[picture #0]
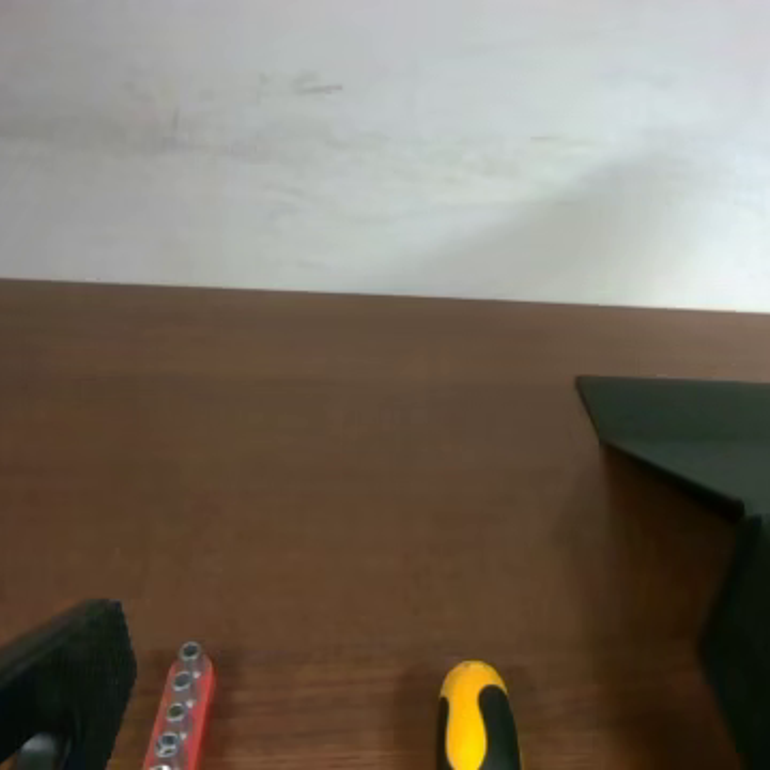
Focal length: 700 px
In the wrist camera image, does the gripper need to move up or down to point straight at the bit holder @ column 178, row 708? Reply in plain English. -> Down.
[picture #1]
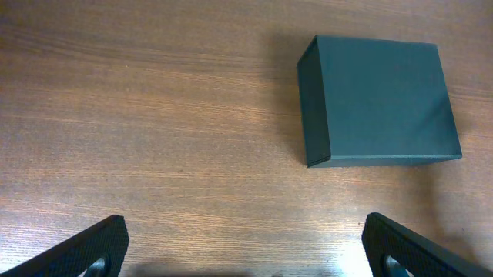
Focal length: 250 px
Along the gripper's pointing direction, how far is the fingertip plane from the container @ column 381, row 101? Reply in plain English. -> Close to 0.267 metres.
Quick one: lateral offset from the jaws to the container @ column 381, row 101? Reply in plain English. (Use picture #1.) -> Around 0.188 metres to the right.
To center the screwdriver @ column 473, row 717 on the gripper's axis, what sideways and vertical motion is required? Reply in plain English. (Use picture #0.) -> 0.004 metres to the right and 0.136 metres down should do it.
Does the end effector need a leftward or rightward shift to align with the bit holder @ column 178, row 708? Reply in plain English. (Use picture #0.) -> Left, that's it.
